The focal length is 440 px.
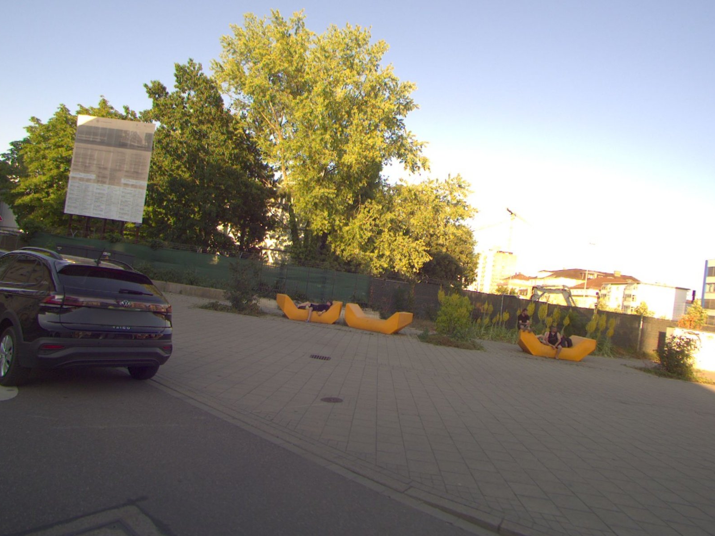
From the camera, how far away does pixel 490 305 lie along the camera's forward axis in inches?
943

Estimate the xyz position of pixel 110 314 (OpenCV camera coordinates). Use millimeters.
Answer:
(-2777, 506, 4868)

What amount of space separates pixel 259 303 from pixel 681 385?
57.4 ft

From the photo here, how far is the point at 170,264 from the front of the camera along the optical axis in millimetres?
25059

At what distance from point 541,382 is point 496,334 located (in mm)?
11218

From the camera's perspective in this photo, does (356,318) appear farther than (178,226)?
No

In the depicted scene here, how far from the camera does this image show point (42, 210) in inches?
1726

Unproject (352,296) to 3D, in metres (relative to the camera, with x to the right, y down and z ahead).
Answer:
(-0.27, 1.40, 22.26)

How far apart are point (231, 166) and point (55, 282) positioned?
29540 mm

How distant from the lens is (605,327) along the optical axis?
22.5 metres

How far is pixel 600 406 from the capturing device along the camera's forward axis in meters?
8.92

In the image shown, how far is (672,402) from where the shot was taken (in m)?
10.9

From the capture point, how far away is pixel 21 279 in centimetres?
505

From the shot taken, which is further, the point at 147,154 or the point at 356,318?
the point at 147,154

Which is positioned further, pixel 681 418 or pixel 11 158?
pixel 11 158

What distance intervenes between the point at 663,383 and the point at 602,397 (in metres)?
5.96

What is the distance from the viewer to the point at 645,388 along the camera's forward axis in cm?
1269

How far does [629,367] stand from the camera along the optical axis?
1804 centimetres

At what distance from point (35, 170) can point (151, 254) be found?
27.6 metres

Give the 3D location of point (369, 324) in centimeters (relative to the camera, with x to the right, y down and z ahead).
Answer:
(51, 226, 1820)

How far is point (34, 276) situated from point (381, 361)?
7.55 meters

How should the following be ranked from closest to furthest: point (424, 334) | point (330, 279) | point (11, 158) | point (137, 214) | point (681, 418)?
point (681, 418) < point (424, 334) < point (330, 279) < point (137, 214) < point (11, 158)

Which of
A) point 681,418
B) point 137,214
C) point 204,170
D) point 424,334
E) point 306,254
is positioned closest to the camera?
point 681,418
